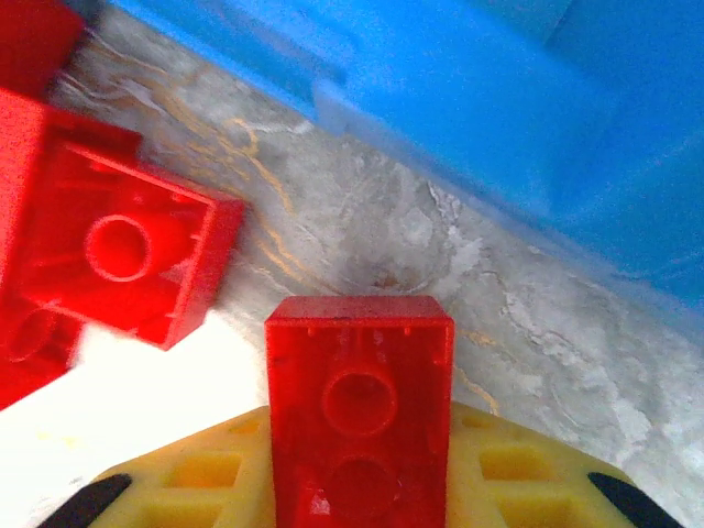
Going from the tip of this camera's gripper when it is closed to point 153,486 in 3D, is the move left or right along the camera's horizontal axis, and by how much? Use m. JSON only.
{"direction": "left", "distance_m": 0.029}

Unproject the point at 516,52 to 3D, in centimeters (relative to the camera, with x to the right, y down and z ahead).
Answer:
(1.6, -2.1, 4.3)

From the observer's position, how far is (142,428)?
11.1cm

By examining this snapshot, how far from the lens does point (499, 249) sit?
102mm

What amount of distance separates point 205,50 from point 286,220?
0.04 meters

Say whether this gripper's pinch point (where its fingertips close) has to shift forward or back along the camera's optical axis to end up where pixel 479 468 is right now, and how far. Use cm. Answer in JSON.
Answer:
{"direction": "back", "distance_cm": 2.6}

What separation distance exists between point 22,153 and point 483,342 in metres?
0.10

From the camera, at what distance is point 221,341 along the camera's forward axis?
107mm

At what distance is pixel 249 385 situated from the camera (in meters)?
0.11

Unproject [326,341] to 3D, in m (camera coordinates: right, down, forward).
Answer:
(-0.005, 0.013, 0.071)

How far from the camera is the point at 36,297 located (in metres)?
0.08

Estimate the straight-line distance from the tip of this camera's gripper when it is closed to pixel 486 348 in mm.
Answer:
37

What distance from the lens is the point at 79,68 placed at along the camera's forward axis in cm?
9.9

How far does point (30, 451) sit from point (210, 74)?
10.9 cm

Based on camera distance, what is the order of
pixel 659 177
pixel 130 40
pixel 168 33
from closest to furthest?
pixel 659 177 → pixel 168 33 → pixel 130 40

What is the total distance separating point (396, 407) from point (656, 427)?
82 millimetres

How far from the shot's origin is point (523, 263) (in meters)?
0.10

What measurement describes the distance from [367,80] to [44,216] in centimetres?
6.7

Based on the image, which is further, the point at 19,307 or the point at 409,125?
the point at 19,307

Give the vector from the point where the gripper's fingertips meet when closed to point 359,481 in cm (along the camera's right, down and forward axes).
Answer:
(0.0, 0.1, -2.2)

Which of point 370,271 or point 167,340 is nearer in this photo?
point 167,340

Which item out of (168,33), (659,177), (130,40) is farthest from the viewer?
(130,40)

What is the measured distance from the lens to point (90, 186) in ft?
0.28

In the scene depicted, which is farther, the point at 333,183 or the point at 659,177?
the point at 333,183

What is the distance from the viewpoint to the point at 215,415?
0.362 feet

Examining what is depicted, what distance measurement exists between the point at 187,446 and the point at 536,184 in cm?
6.7

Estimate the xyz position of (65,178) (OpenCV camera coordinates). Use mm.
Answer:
(-53, -16, 78)
